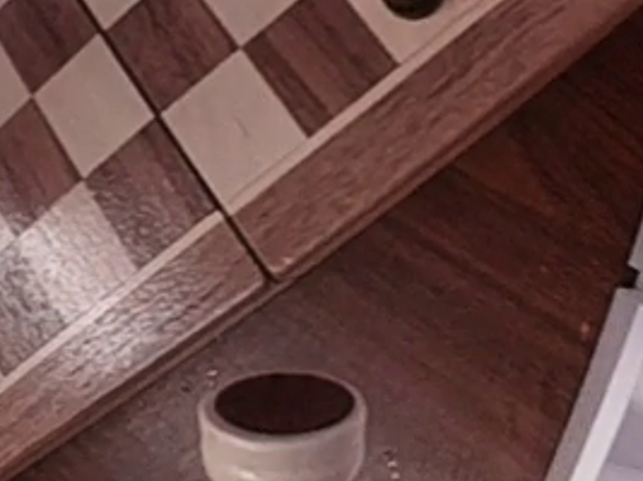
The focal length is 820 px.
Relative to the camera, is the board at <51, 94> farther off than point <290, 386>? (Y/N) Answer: Y
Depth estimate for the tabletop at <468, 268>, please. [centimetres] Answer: 22.2 centimetres
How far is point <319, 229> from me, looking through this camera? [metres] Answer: 0.206 metres
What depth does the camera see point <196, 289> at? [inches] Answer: 8.4 inches
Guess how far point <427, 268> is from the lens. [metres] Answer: 0.225 metres
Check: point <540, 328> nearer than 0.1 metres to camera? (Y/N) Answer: N
